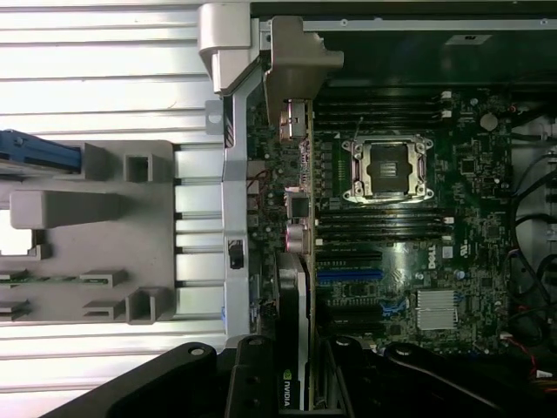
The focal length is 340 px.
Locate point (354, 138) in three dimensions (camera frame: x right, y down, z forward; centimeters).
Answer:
(8.4, -8.2, 37.6)

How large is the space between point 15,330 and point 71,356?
0.239ft

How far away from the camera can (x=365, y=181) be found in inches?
14.82

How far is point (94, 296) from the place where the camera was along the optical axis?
391mm

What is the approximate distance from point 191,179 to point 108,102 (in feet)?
0.428

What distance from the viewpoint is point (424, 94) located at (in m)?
0.376

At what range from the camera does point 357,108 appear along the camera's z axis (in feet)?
1.236

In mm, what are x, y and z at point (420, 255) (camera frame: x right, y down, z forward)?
(162, 48, 387)

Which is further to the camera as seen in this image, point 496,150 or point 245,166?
point 496,150

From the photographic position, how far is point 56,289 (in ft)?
1.280

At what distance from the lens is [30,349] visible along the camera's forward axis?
1.316 feet

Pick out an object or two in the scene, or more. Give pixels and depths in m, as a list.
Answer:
- gpu (296,271): 0.139 m
- motherboard (417,252): 0.386 m

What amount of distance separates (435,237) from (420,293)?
0.066m

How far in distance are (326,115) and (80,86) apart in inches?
11.20

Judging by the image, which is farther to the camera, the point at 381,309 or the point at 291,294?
the point at 381,309

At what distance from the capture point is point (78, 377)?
403 millimetres

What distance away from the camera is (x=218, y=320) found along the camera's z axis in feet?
1.326

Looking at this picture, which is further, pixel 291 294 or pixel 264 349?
pixel 291 294
